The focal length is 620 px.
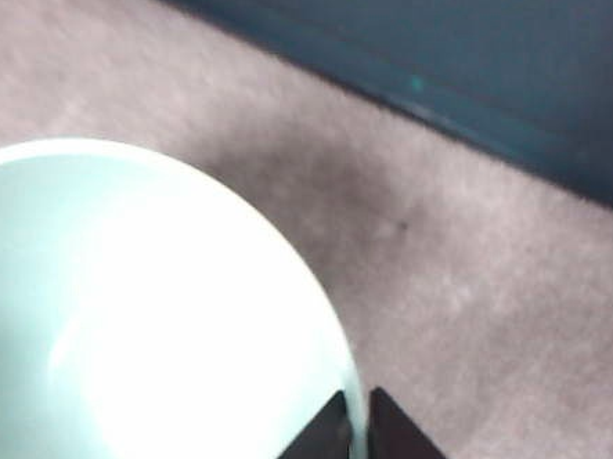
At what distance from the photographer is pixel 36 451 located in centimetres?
16.5

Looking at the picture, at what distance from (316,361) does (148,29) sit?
119 millimetres

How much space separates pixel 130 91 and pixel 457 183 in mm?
104

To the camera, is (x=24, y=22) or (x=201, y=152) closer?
(x=201, y=152)

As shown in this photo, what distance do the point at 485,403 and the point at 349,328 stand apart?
0.042m

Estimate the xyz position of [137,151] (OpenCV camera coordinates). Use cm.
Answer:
(-3.2, -1.5, 12.2)

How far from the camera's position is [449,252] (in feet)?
0.556

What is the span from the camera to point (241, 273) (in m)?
0.161

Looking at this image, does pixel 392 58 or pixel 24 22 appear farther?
pixel 24 22

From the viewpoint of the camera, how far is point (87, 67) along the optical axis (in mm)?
204

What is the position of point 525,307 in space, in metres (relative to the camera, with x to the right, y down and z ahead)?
(0.058, 0.021, 0.162)

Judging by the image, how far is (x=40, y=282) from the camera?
161mm

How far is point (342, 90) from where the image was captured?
0.184 metres

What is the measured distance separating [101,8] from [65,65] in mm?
21

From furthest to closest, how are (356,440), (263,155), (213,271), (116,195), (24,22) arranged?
1. (24,22)
2. (263,155)
3. (213,271)
4. (116,195)
5. (356,440)

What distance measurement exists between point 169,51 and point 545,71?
0.111 meters

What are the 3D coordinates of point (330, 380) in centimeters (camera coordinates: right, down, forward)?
(0.5, 3.4, 14.0)

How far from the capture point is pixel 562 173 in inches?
6.30

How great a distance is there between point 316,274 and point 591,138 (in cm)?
8.3

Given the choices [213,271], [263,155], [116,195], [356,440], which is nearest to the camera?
[356,440]

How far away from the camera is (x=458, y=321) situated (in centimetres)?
16.6

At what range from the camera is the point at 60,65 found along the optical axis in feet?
0.678

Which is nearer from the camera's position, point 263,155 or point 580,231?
point 580,231
